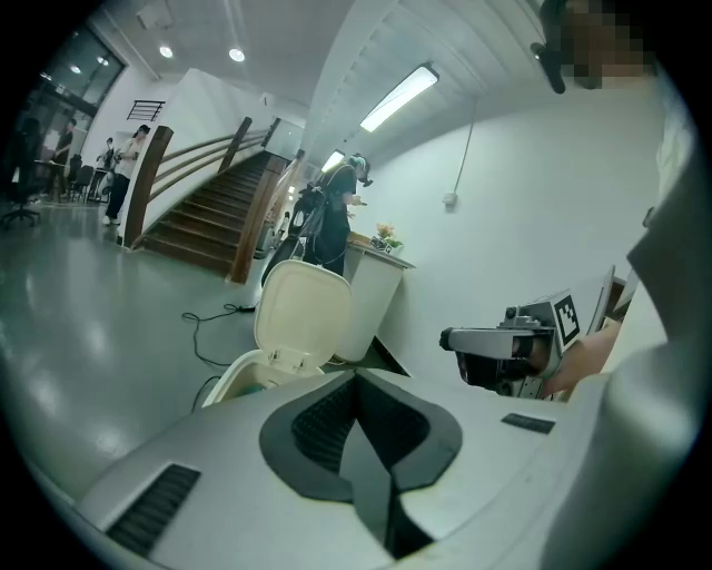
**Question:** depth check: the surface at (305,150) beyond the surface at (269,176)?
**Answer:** yes

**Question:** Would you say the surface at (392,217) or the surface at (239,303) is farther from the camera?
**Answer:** the surface at (392,217)

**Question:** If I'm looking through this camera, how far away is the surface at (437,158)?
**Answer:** 1.28 m

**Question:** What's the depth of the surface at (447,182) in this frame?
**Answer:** 1.14 m

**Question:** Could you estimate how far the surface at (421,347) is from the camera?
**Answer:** 1.05 m

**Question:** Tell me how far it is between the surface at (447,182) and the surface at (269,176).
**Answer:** 1.58 m

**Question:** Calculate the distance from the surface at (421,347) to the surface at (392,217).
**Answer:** 1.33 m

